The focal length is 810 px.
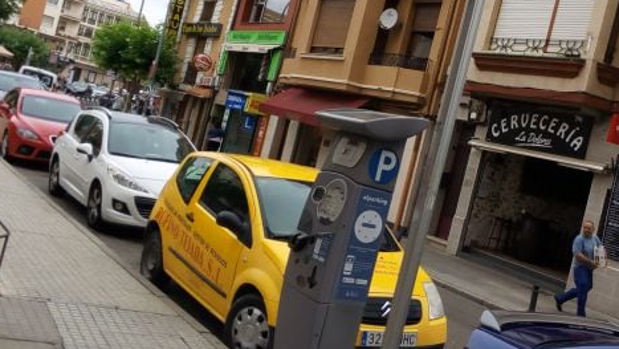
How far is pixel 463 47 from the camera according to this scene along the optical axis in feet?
12.2

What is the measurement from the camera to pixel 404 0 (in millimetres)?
21855

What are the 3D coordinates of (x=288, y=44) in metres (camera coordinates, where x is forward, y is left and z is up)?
(27.41, 0.71, 4.41)

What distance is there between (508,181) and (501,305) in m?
5.96

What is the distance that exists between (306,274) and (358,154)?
70 cm

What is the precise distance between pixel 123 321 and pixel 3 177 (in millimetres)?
7900

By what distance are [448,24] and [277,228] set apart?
14.1m

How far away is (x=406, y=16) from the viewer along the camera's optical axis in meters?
21.7

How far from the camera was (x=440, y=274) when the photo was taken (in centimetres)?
1484

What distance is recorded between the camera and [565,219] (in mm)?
18109

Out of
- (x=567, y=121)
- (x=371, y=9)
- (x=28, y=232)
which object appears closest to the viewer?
(x=28, y=232)

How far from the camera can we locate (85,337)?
6113 mm

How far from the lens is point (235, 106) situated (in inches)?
1140

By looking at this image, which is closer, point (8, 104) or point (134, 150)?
point (134, 150)

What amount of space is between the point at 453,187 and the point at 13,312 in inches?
562

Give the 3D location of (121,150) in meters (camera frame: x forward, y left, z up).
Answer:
(12.35, 2.81, 0.37)

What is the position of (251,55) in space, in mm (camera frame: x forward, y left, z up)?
(31628, 2265, 4659)

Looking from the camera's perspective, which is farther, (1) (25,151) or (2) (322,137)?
(2) (322,137)

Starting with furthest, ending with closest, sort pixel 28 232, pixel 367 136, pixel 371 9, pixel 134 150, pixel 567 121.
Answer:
pixel 371 9 → pixel 567 121 → pixel 134 150 → pixel 28 232 → pixel 367 136

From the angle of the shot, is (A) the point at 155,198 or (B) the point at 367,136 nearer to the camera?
(B) the point at 367,136

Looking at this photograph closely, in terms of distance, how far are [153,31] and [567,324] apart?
3411 centimetres

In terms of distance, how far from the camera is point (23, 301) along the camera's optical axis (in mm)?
6653

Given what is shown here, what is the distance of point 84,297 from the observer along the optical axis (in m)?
7.15
